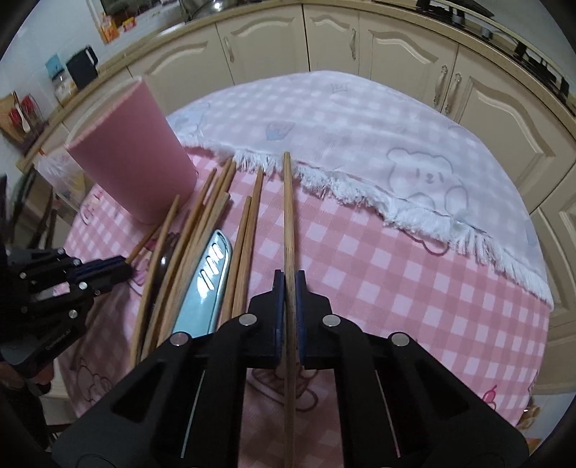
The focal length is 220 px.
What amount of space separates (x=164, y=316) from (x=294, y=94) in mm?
271

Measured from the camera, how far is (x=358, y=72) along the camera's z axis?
740mm

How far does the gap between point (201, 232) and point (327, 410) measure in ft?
0.501

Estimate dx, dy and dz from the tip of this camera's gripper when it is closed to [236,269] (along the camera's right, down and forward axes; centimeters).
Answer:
(-3.7, -0.4, 1.6)

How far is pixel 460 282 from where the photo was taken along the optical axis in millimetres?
119

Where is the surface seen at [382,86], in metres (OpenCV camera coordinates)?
(0.122, -0.179, 0.236)

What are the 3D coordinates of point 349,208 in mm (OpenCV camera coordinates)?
(44, -10, 160)

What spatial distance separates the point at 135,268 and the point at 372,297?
191 millimetres

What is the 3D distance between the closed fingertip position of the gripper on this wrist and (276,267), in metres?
0.020

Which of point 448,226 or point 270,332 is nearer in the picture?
point 270,332

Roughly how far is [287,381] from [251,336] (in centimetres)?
5.9

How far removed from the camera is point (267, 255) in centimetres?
15.1

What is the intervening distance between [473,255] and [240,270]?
0.173 meters

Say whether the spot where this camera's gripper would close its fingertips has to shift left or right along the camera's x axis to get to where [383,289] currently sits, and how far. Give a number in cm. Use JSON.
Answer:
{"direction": "right", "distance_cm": 5.8}

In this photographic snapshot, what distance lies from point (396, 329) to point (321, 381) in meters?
0.055

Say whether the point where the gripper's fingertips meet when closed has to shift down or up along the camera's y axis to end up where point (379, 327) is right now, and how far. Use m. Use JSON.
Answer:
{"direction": "down", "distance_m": 0.028}

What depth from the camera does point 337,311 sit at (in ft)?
0.415

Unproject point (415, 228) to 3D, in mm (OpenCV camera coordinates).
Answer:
(88, 5, 139)

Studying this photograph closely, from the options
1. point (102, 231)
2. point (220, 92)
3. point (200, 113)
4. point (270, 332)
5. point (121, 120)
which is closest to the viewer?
point (270, 332)

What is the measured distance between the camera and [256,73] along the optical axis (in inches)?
37.33

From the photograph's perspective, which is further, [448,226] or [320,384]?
[448,226]

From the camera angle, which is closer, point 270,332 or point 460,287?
point 270,332

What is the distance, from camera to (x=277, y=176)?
182 mm

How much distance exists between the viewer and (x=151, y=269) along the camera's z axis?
140 millimetres

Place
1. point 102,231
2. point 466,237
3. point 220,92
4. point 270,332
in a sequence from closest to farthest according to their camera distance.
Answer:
1. point 270,332
2. point 466,237
3. point 102,231
4. point 220,92

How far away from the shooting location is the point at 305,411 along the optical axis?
0.097 m

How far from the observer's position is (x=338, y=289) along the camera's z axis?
133 mm
